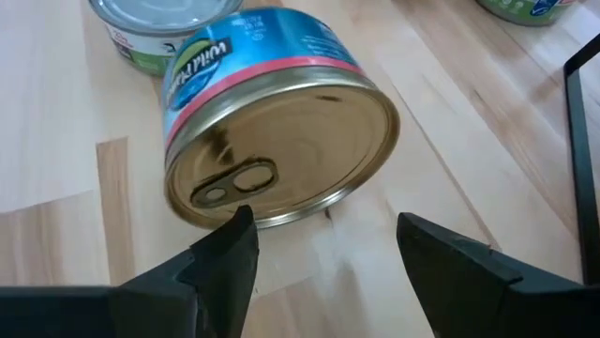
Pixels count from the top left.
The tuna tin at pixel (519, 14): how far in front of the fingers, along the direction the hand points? 17.0 centimeters
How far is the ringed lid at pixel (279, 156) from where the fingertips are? 3.1 centimeters
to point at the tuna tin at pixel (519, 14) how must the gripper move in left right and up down right 15.8 centimeters, then up 8.7 centimeters
